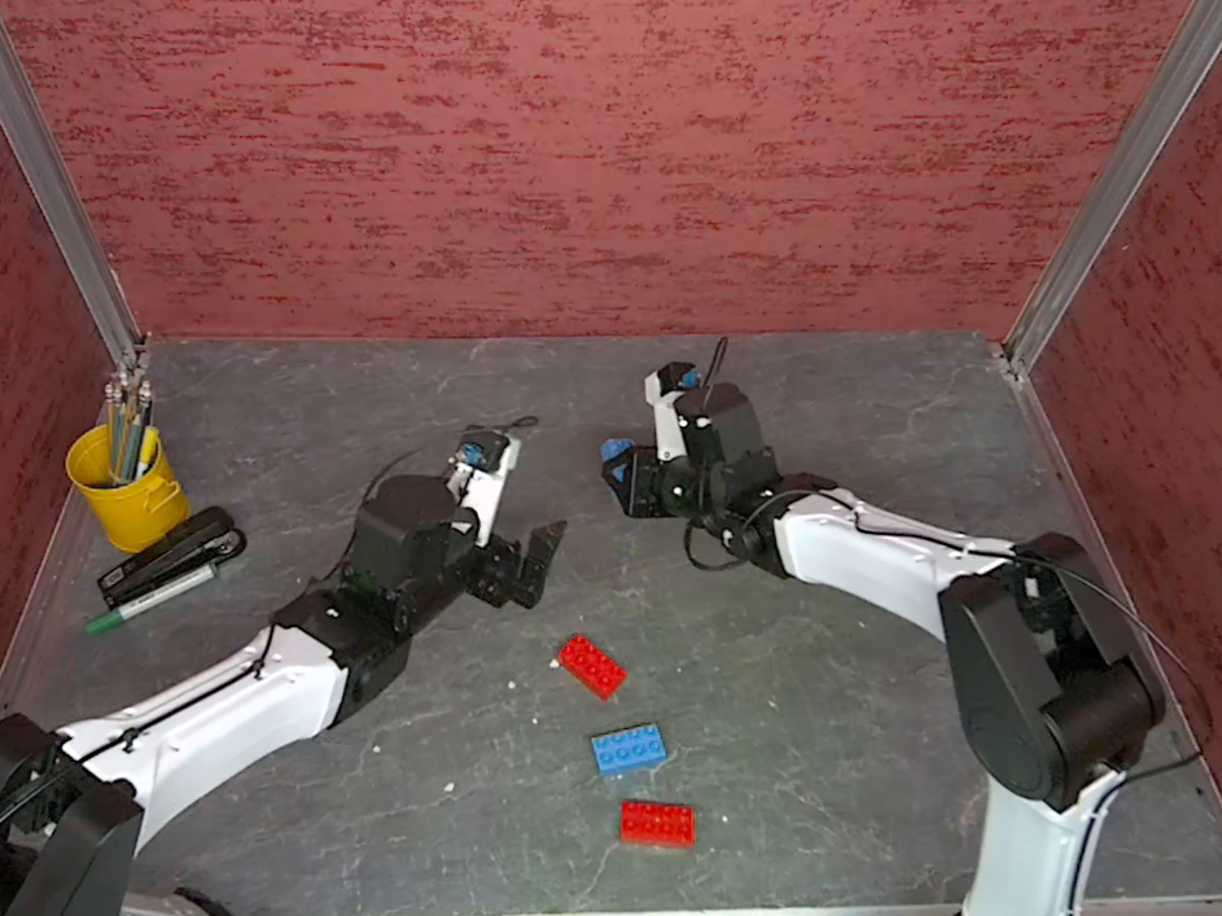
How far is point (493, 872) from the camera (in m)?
0.828
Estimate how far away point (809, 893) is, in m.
0.819
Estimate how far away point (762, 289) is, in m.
1.194
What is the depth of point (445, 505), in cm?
66.8
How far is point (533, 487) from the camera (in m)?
1.098
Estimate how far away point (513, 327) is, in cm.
124.9
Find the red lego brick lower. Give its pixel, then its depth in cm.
(640, 823), 83.8 cm
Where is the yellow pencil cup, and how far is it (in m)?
(135, 513), 0.978 m
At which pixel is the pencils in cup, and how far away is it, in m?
(130, 417), 0.944 m
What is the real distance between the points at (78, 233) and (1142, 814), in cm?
126.6
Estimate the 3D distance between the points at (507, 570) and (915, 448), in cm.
61.8
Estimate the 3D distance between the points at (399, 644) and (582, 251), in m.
0.638
